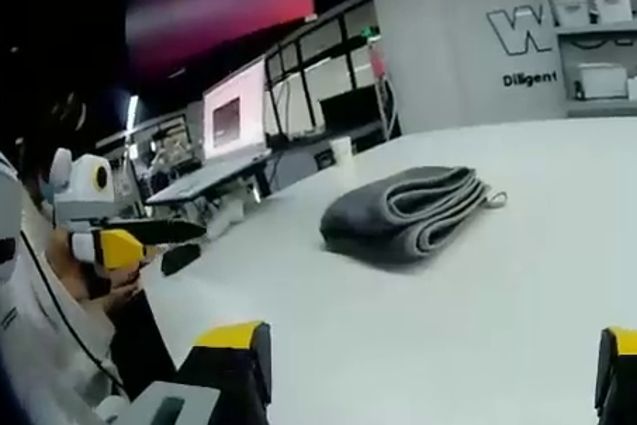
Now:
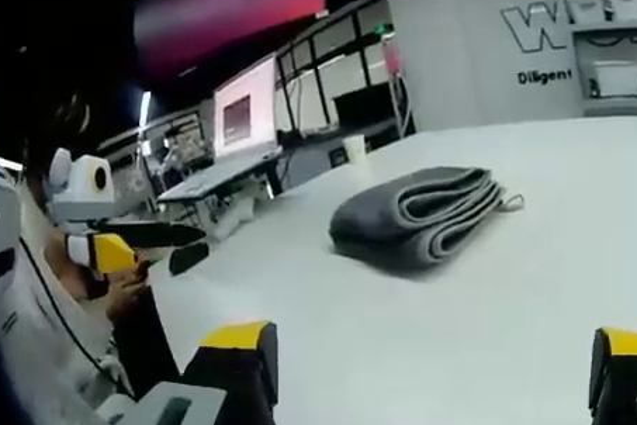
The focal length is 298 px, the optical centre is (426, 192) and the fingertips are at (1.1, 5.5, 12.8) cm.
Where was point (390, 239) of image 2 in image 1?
[379, 235]
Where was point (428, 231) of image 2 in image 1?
[416, 226]
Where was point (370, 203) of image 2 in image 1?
[359, 200]
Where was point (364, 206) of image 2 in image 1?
[354, 203]
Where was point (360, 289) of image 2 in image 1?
[351, 285]
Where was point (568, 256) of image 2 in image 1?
[551, 249]
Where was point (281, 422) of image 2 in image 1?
[274, 422]
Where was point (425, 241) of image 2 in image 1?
[413, 236]
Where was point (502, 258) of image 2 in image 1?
[487, 251]
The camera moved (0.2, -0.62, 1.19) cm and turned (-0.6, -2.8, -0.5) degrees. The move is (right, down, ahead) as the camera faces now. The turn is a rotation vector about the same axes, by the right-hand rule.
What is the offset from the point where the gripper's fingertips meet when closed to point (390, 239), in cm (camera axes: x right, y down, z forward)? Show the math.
In image 1: (379, 235)
Lens distortion: small
Corrected for the turn = (379, 235) rotated by (0.6, 2.8, 0.5) degrees = (394, 231)
Shift in y = 231 − 239 = -8 px, too small to triangulate
Depth by eye ≈ 30.6 cm
Right of the camera ≈ -3.8 cm
Down from the camera ≈ 5.0 cm
From the fingertips = (right, down, depth) − fingertips = (-3.8, 5.0, 30.6) − (1.1, 5.5, 12.8) = (-4.9, -0.5, 17.8) cm
Between the fingers? no
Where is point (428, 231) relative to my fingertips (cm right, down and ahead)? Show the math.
In image 1: (416, 226)
Lens distortion: small
Corrected for the turn = (416, 226) rotated by (0.6, 2.8, 0.5) degrees = (430, 223)
Shift in y = 223 − 231 = -8 px, too small to triangulate
Depth by eye ≈ 29.5 cm
Right of the camera = (x − centre x) × depth / focal length = (428 − 426) × 29.5 / 298 = 0.2 cm
Down from the camera = (y − centre y) × depth / focal length = (231 − 192) × 29.5 / 298 = 3.9 cm
From the fingertips = (right, down, depth) − fingertips = (0.2, 3.9, 29.5) − (1.1, 5.5, 12.8) = (-0.9, -1.6, 16.7) cm
Between the fingers? no
